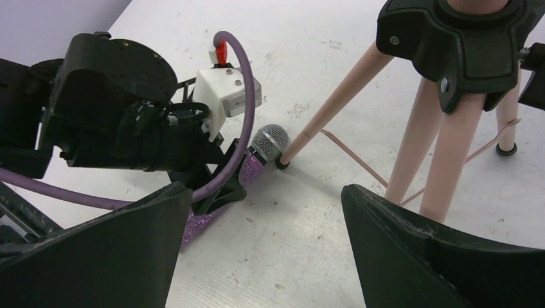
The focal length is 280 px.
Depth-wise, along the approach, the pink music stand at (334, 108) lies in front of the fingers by 0.075 metres.
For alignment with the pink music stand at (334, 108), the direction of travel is right.
